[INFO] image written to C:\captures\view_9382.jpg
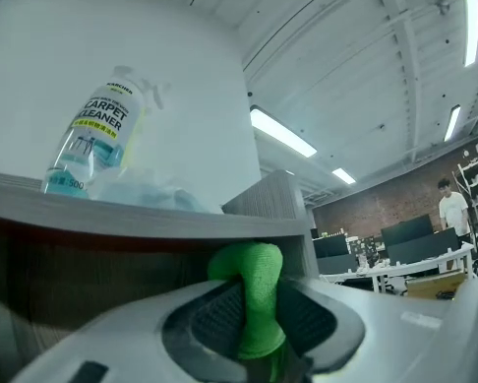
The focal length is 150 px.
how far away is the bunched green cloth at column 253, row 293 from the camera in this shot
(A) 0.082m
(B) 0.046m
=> A
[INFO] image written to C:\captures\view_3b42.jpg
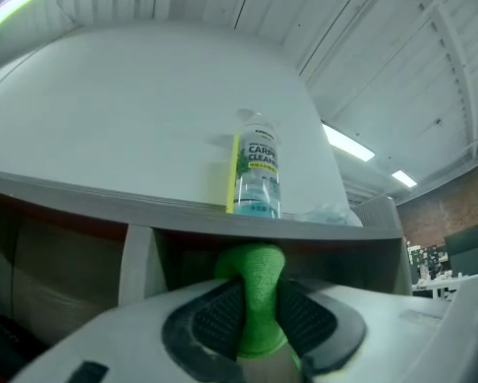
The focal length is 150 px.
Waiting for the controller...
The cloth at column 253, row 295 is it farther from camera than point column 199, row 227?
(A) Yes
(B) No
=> A
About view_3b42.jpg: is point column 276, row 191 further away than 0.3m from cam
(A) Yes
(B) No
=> B
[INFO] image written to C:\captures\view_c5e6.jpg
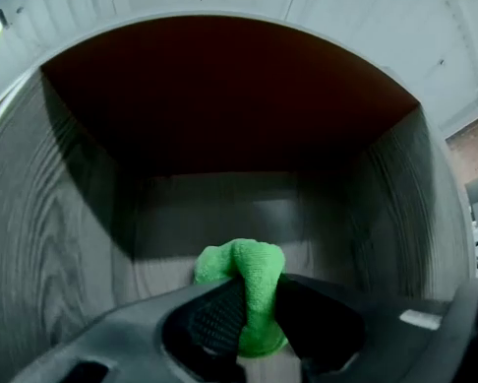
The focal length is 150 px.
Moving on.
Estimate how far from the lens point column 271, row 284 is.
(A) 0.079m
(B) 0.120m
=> A
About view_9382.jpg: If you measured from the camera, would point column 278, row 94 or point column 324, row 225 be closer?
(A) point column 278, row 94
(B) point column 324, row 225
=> A
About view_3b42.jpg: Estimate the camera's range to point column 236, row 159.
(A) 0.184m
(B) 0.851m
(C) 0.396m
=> A
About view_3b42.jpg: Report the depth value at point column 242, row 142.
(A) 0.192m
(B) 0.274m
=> A
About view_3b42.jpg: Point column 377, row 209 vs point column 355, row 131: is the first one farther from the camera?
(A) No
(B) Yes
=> A
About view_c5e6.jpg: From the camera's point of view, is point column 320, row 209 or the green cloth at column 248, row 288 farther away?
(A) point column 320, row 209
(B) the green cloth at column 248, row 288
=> A
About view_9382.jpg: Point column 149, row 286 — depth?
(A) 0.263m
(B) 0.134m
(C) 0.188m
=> B
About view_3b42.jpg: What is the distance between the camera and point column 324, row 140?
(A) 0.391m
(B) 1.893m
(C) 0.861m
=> A
